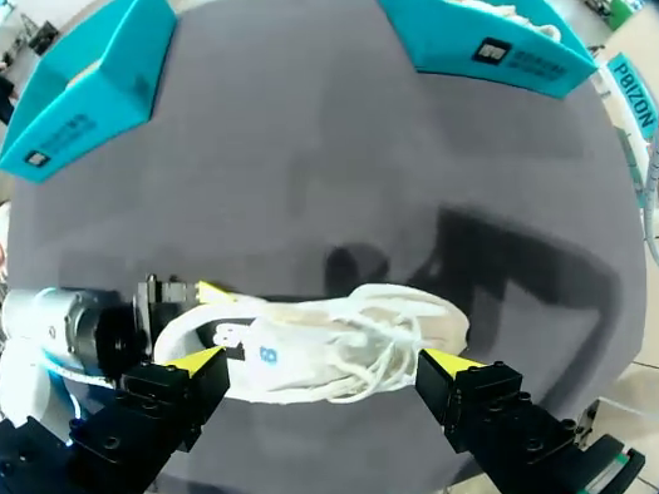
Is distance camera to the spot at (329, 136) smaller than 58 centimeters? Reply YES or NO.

YES

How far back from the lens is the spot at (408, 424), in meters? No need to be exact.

Somewhere near 0.27 meters.

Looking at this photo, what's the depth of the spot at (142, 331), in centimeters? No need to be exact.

Estimated at 21 centimeters.

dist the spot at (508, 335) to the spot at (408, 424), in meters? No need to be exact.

~0.18 meters

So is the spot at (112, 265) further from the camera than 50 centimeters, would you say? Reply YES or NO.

NO

